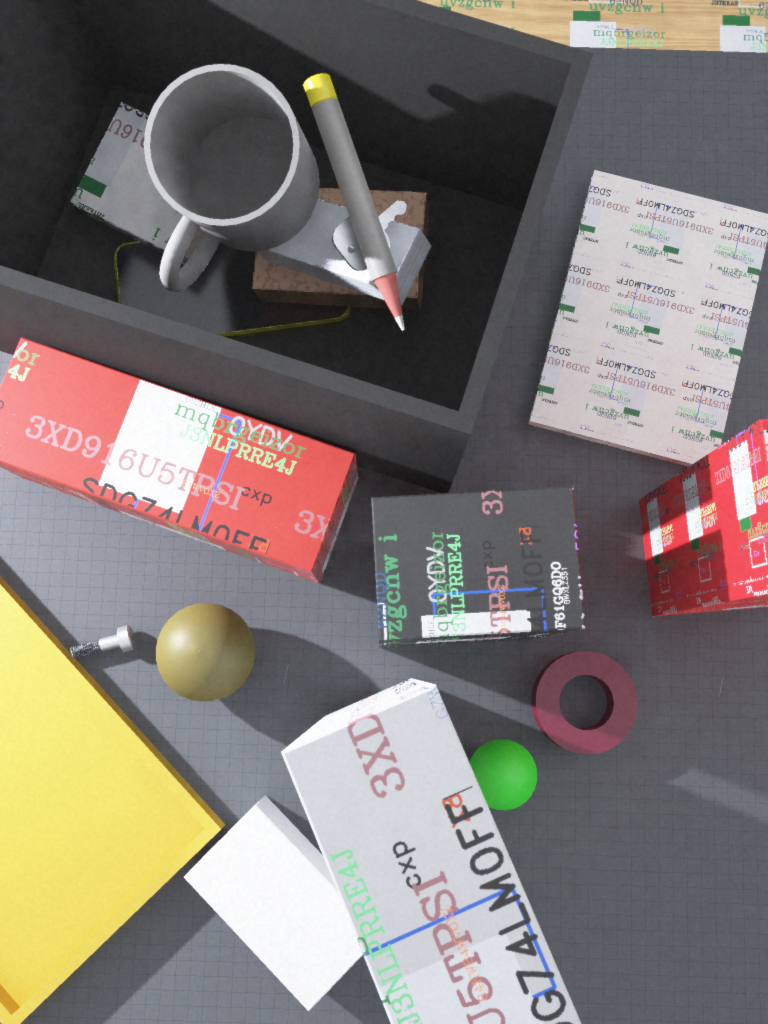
[request] Quick one: the box @ <476, 566> or the bolt @ <107, 643>, which is farther out from the camera?
[reply] bolt
[request] the point at <524, 667> further than 300 mm from cam
Write 1 for yes and 0 for no.
[reply] 1
[request] How much more distant from the viewpoint is the point at <295, 883> than the point at <404, 583>? [mm] Just the number.
[reply] 91
[request] Determine whether the mug @ <227, 166> is located at a distance greater than 300 mm from the camera. Write 1 for yes and 0 for no.
[reply] 1
[request] What's the depth to the point at <325, 498>? [mm] Just the number.
[reply] 576
[request] please estimate depth for the point at <356, 110>
[mm] Just the number.
[reply] 622
[request] Less than 1000 mm from the camera: is that where the point at <310, 510> is? Write 1 for yes and 0 for no.
[reply] 1
[request] In this picture, how far from the camera is the point at <715, 920>? [mm] Just the number.
[reply] 615
